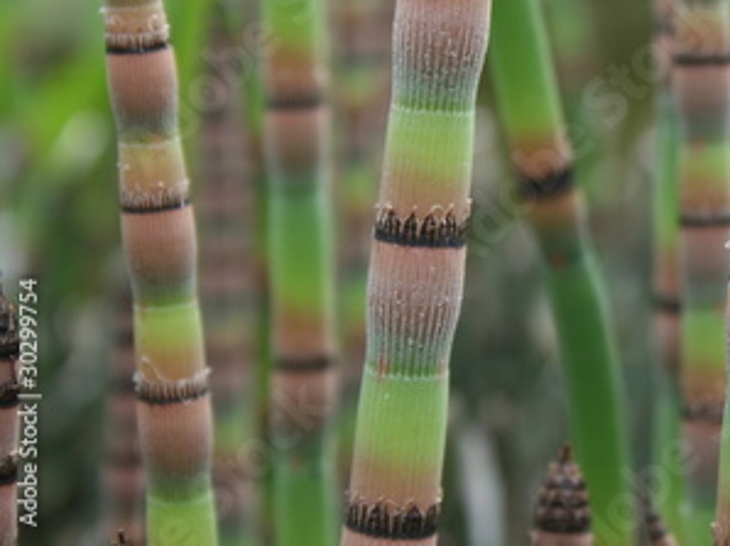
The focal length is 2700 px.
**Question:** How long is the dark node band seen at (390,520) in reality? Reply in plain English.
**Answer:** The physical length of the dark node band seen at (390,520) comes to roughly 0.5 in.

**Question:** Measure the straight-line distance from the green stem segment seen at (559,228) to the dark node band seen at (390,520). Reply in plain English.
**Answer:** The estimated distance from the dark node band seen at (390,520) to the green stem segment seen at (559,228) is 4.2 in.

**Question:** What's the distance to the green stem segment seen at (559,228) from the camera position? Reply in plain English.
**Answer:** The camera is separated from the green stem segment seen at (559,228) by 19.5 in.

